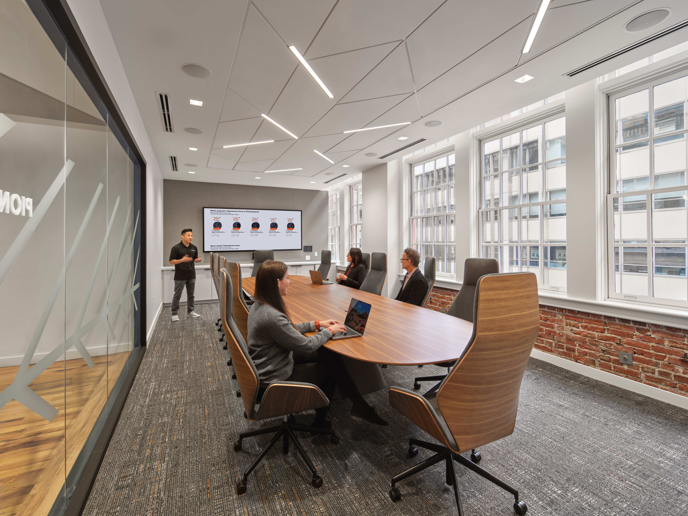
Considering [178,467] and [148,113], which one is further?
[148,113]

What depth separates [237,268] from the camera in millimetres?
2221

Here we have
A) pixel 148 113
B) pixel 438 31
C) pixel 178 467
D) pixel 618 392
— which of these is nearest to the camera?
pixel 178 467

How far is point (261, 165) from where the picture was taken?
6484mm

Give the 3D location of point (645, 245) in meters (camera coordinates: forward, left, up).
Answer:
(3.08, -2.99, 0.12)

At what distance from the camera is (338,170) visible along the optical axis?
23.2ft

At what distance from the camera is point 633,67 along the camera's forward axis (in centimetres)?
315

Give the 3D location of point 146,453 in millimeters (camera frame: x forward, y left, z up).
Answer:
(2035, 1296, -1282)

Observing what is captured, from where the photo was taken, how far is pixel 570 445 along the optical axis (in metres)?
2.11

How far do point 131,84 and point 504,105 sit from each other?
13.6 ft

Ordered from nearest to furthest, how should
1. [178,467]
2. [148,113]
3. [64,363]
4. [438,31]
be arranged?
[64,363], [178,467], [438,31], [148,113]

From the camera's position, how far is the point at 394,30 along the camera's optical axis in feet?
7.84

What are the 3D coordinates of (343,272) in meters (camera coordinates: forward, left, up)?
(8.35, 0.00, -0.40)

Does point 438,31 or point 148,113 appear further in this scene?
point 148,113

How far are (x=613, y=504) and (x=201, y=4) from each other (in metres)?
3.88

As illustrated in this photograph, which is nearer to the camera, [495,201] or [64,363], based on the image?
[64,363]

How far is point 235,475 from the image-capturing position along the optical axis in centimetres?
184

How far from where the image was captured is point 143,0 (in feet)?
6.81

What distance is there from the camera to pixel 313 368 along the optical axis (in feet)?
6.81

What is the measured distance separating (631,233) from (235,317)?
12.9ft

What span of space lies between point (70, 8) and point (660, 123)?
181 inches

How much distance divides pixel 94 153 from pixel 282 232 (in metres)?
6.99

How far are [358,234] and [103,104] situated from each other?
6.84m
